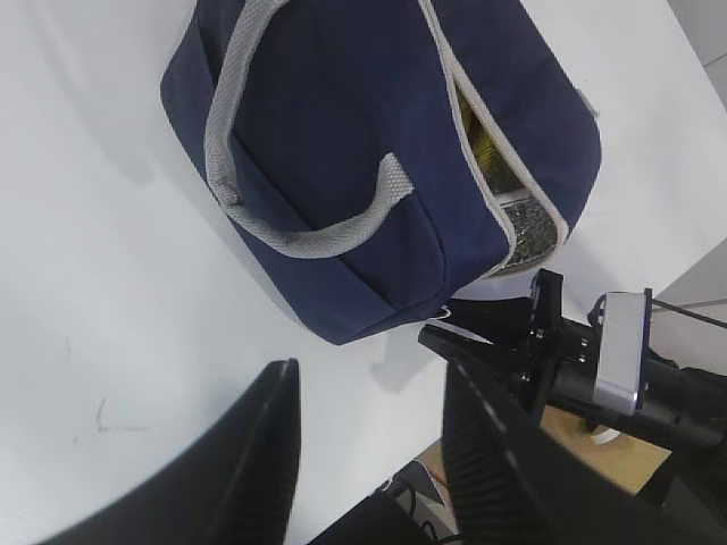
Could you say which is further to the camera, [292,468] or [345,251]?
[345,251]

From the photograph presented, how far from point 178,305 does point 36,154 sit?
139 millimetres

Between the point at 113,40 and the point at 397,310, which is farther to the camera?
the point at 113,40

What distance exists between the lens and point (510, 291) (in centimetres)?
51.8

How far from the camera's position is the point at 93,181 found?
0.396 metres

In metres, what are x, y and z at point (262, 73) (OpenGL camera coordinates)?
(-0.052, 0.093, -0.286)

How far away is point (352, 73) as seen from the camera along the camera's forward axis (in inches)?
10.17

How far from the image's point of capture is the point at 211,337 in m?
0.406

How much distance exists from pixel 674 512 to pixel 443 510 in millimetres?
519

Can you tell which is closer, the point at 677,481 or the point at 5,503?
the point at 5,503

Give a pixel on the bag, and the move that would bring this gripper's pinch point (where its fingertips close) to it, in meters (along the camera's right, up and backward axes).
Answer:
(341, 148), offset (-0.014, 0.085, -0.158)

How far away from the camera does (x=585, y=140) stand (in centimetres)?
33.4

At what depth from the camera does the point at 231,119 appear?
284 millimetres

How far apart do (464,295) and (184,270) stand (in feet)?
0.779

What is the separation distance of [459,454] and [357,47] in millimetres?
202

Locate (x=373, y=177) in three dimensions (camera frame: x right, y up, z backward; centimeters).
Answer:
(0.5, 3.8, -27.3)

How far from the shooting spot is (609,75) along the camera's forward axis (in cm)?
64.0

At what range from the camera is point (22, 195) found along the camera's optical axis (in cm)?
37.6
